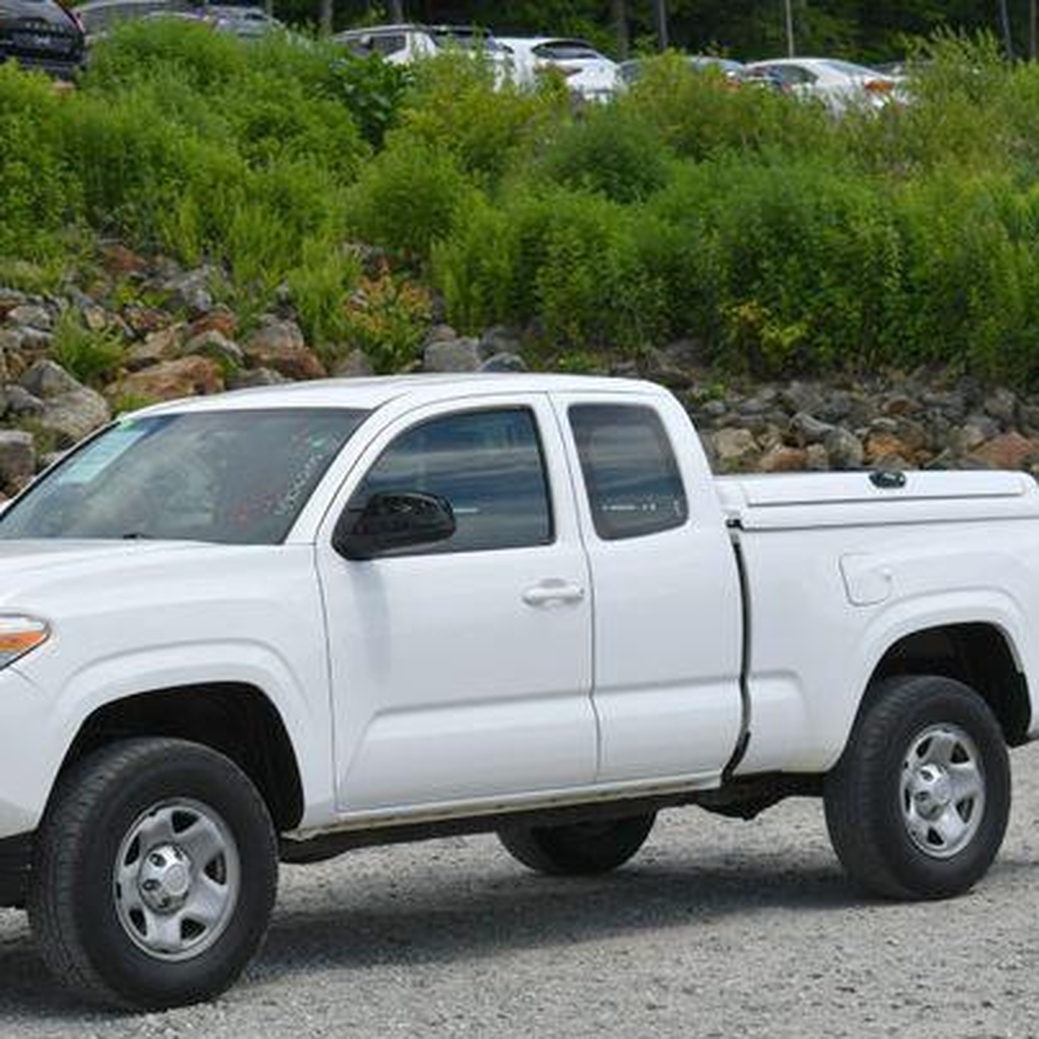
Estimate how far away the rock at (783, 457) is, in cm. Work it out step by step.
Opposite edges: (758, 462), (809, 460)
Physical size ~ 38.8 cm
Size in the image = sqrt((809 - 758)**2 + (462 - 460)**2) = 51 px
Focal length ~ 2800 px
Depth = focal length * physical size / size in the image = 2800 * 38.8 / 51 = 2130.2 cm
